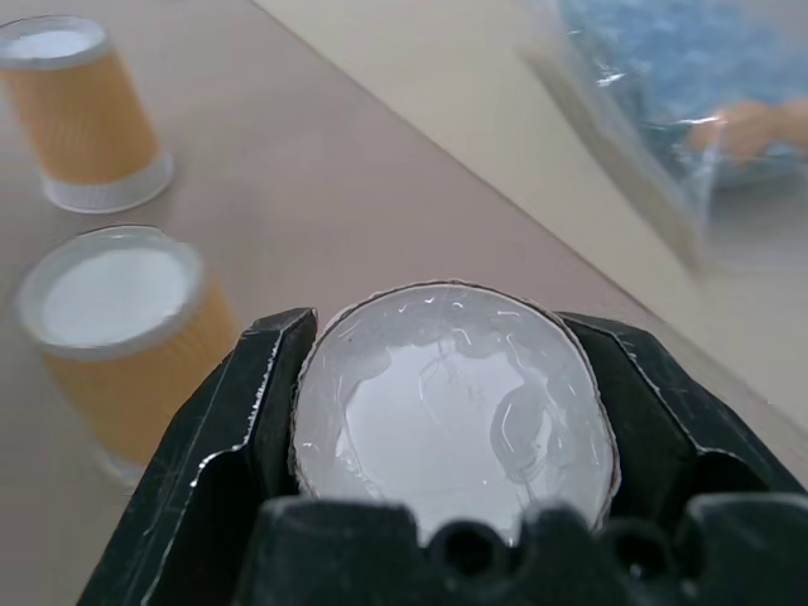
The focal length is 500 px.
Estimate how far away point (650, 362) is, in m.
0.071
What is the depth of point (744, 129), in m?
0.305
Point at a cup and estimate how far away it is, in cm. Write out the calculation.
Pixel: (102, 158)
Opposite edges: (26, 132), (134, 89)
Apparent size = √((134 − 26)² + (132 − 89)²) = 116 px
True size ≈ 5.8 cm
Depth = focal length × true size ÷ apparent size = 500 × 5.8 ÷ 116 = 25.0 cm
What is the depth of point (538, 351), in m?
0.087
